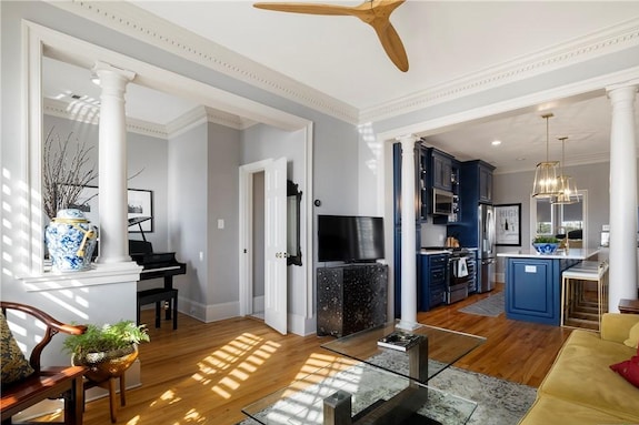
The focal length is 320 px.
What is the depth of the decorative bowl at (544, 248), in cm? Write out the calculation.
Endpoints: (533, 247), (558, 246)
Physical size ~ 35.7 cm
Size in the image = sqrt((558 - 533)**2 + (247 - 246)**2) = 25 px
Distance from the camera = focal length * physical size / size in the image = 320 * 35.7 / 25 = 457.0 cm
